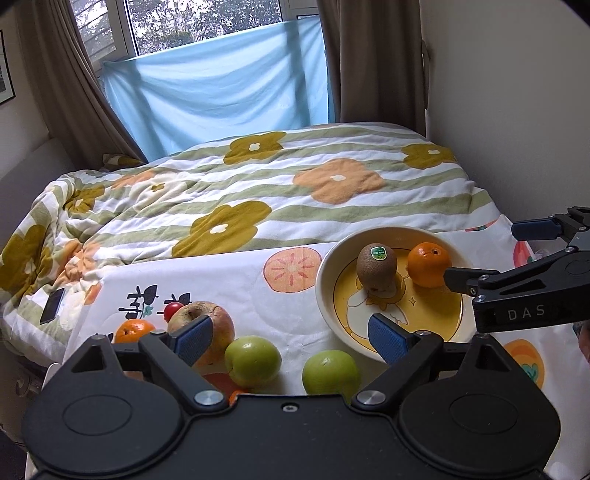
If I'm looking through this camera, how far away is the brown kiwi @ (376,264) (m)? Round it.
0.30 metres

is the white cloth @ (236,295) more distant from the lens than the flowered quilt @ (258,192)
no

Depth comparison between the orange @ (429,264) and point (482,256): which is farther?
point (482,256)

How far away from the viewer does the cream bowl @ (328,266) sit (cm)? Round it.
33 centimetres

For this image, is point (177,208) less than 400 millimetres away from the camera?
no

